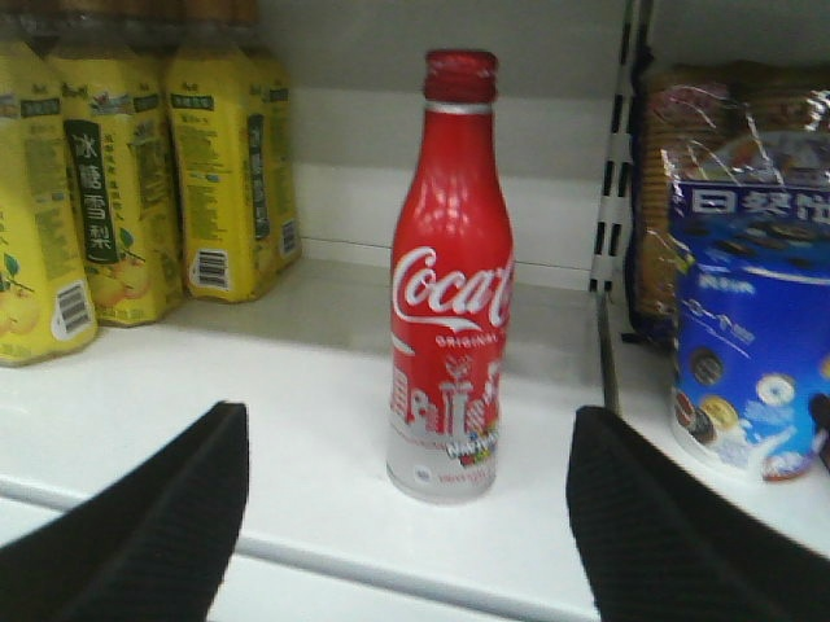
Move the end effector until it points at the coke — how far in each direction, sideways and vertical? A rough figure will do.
right 16 millimetres and up 1 millimetre

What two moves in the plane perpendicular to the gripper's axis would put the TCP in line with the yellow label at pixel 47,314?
left 216 millimetres and down 78 millimetres

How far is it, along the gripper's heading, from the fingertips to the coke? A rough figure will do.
136 millimetres

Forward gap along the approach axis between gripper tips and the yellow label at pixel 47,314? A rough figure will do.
250 millimetres

